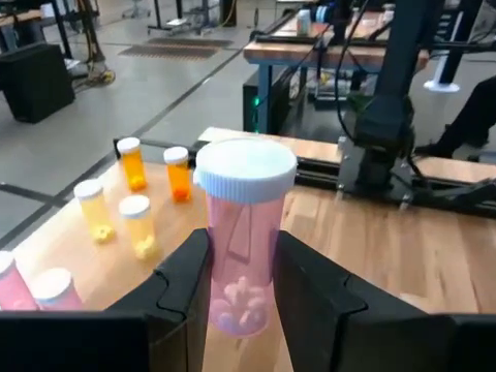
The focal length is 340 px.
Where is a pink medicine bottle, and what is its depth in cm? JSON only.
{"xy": [240, 243], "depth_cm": 9.1}
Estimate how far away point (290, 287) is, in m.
0.08
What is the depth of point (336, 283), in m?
0.07
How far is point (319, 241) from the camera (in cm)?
52.9
